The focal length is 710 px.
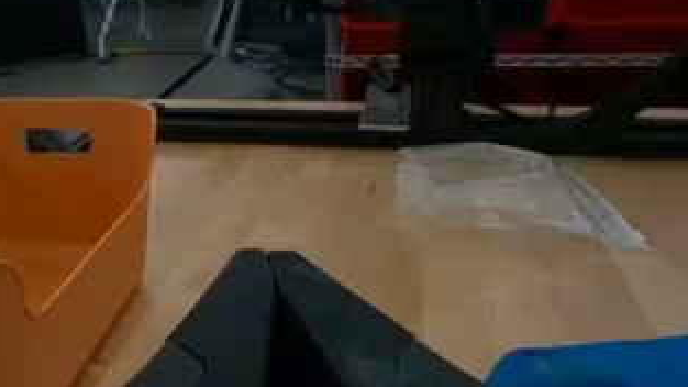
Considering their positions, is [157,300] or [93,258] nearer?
[93,258]

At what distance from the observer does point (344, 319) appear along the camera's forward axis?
0.079 metres

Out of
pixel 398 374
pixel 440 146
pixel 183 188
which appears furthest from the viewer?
pixel 440 146

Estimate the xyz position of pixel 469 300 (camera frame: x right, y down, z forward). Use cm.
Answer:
(7.7, 6.8, 48.3)

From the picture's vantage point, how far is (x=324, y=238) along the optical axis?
562 millimetres

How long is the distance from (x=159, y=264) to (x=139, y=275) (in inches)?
1.89

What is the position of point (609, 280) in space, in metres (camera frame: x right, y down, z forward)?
(0.171, 0.057, 0.515)

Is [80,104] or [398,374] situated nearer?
[398,374]

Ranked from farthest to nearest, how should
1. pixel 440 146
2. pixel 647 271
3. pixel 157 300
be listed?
1. pixel 440 146
2. pixel 647 271
3. pixel 157 300

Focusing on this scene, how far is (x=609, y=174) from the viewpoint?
700mm

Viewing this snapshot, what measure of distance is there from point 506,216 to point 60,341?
1.239ft

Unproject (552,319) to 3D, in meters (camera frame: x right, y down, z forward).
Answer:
(0.123, 0.076, 0.468)

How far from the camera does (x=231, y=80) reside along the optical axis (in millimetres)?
3831

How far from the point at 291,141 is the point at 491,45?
0.221 m

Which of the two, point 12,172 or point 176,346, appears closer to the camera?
point 176,346

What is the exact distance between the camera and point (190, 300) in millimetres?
469

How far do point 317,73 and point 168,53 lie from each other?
5.829ft

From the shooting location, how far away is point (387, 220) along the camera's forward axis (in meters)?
0.596

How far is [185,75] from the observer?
3.962 metres

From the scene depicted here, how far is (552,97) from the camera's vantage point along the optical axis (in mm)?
2075

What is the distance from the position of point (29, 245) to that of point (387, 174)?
33.7 cm

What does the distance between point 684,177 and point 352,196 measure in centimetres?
29.6

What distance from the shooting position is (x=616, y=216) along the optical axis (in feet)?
1.959
